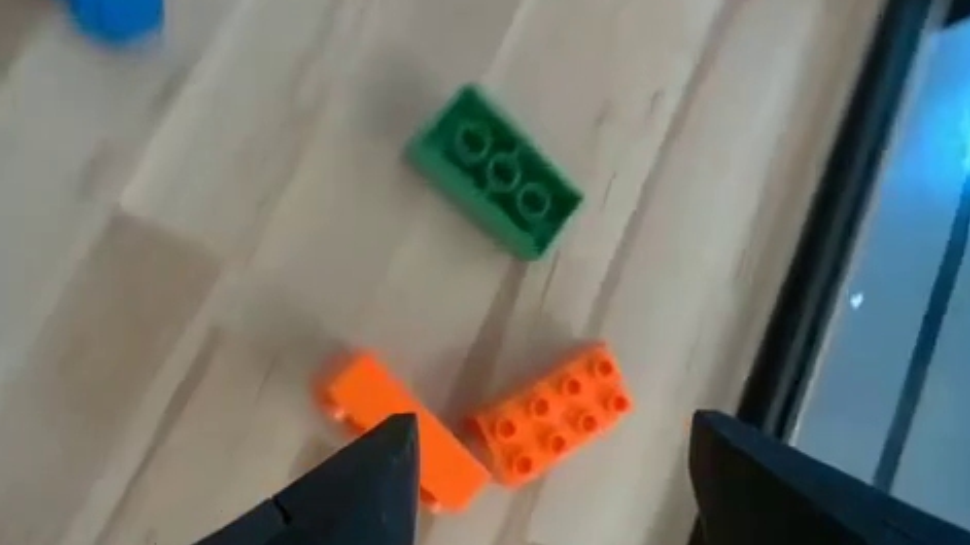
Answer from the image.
| the green block at column 474, row 155 long side (inches) | 2.5 |
| distance camera to the orange block at column 552, row 416 (inches) | 10.3 |
| gripper opening for the orange block at column 552, row 416 (inches) | 1.2 |
